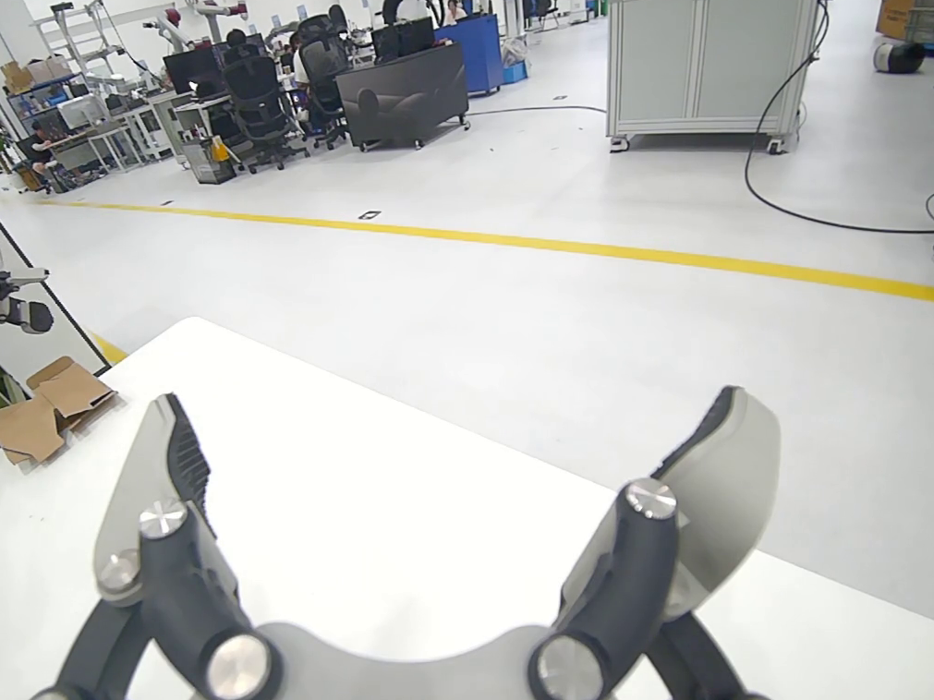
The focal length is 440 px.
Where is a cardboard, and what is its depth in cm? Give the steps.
Position in the image: (67, 393)
Endpoints: (3, 450), (89, 372)
Size in the image = sqrt((89 - 3)^2 + (450 - 372)^2) = 116 px
True size ≈ 14.3 cm
Depth = focal length * true size / size in the image = 440 * 14.3 / 116 = 54.2 cm
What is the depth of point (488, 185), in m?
2.758
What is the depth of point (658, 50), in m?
2.428
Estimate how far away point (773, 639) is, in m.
0.271
